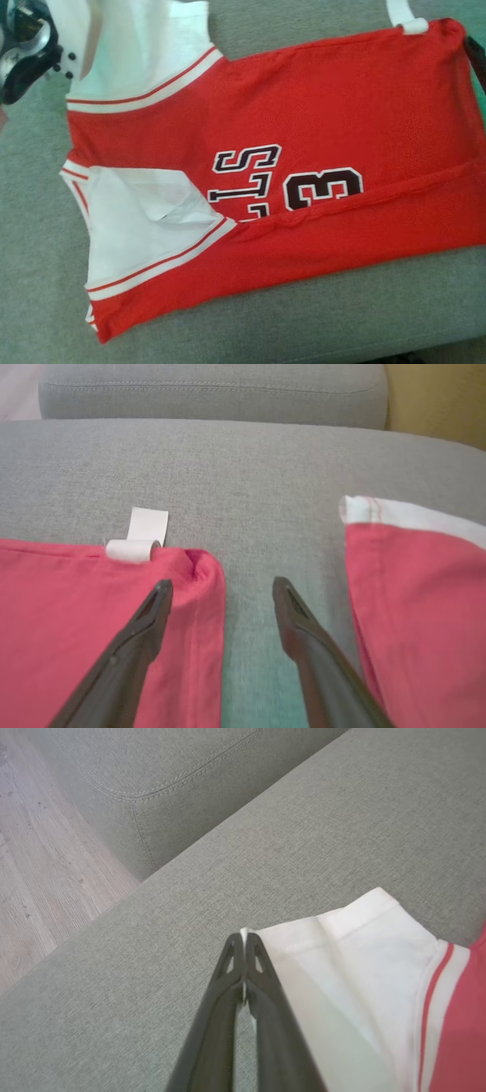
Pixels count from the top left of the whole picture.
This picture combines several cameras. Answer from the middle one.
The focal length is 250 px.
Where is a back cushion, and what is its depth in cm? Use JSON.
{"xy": [207, 389], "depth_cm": 33.2}
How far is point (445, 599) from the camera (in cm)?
10.8
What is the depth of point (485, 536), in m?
0.12
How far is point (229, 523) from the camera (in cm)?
17.4
